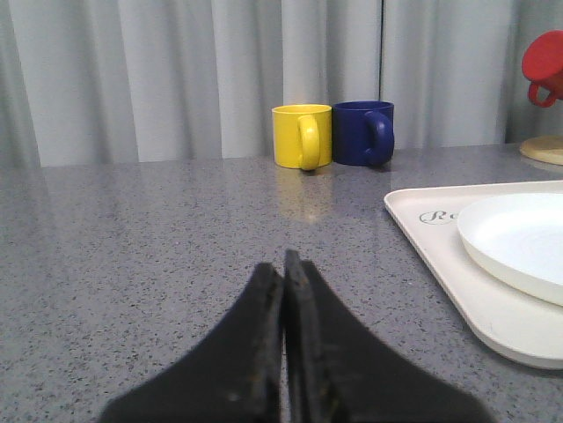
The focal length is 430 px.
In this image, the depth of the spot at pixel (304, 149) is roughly 22.5in.
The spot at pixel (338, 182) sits 21.8in from the camera.
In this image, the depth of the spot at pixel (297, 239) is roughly 15.6in.
